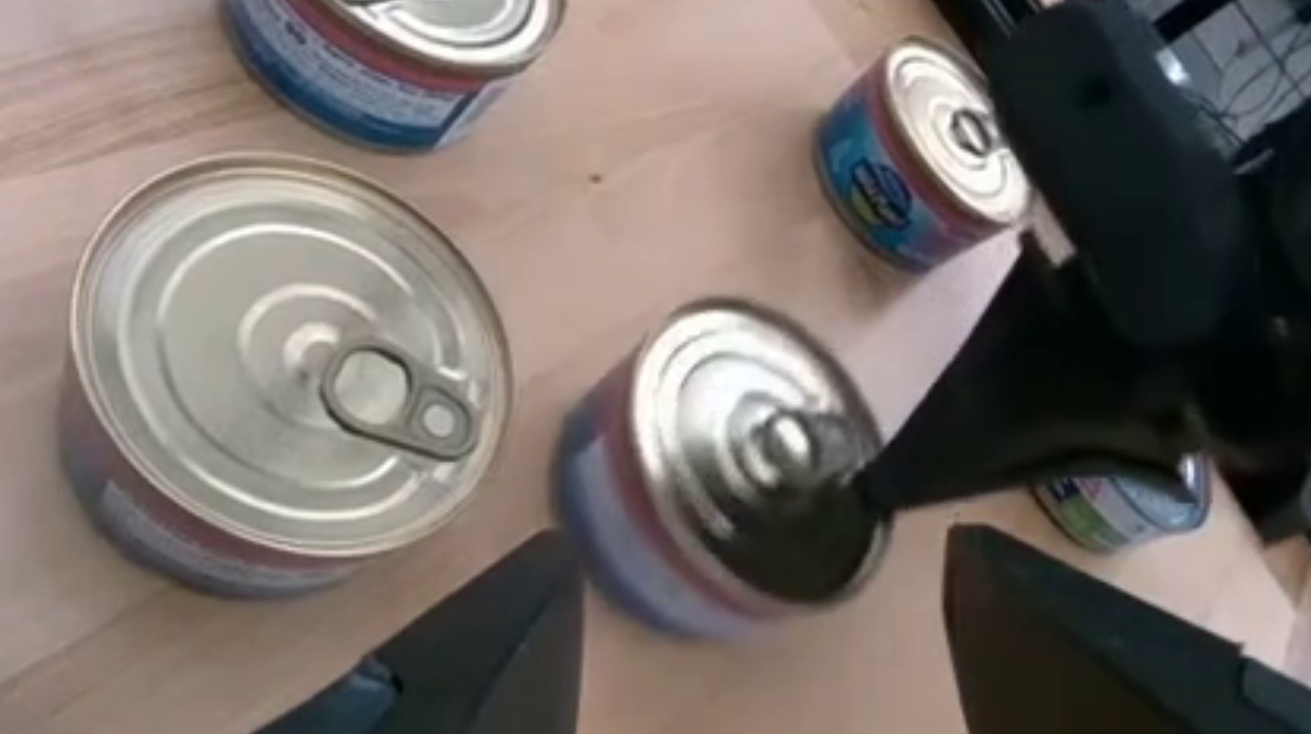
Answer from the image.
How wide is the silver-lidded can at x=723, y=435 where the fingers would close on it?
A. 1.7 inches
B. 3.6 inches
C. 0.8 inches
B
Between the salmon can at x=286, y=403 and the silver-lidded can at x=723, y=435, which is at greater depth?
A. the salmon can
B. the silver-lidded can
B
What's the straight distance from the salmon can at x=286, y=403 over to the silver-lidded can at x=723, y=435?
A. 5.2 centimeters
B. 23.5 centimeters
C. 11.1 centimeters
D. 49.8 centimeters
C
